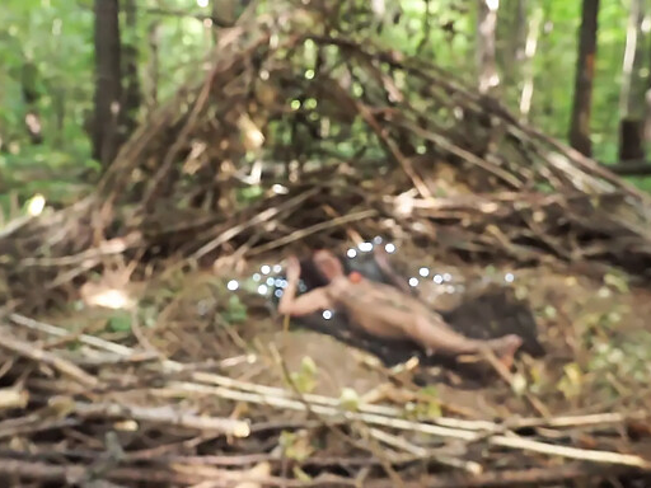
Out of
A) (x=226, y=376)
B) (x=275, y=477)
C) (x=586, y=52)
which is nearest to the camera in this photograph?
(x=275, y=477)

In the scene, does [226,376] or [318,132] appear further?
[318,132]

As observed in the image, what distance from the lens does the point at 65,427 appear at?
6.76ft

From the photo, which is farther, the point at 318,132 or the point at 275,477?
the point at 318,132

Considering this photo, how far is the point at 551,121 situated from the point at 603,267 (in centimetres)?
624

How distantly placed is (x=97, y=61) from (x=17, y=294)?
10.5 ft

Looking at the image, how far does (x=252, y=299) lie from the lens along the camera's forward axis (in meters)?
2.96

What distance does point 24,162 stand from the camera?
7210 millimetres

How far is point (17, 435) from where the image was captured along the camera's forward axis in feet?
6.58

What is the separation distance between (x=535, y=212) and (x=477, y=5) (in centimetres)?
315

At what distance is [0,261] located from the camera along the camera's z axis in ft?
10.4

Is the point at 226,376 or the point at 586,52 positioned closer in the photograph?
the point at 226,376

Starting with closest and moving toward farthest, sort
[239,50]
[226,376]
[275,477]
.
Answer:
[275,477] → [226,376] → [239,50]

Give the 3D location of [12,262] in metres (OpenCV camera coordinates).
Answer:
(-1.28, 0.08, 3.16)

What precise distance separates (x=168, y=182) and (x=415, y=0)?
378 cm

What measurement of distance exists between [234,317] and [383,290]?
0.56 metres

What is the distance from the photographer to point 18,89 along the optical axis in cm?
721

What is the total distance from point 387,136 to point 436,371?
142 cm

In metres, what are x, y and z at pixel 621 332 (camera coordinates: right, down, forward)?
(1.08, 0.32, 2.81)

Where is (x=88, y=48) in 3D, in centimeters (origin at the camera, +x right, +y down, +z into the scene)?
(-234, -192, 762)

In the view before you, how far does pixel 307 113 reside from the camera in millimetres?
3554

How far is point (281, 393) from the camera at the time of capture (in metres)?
2.20

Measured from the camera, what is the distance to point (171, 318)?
2832 mm
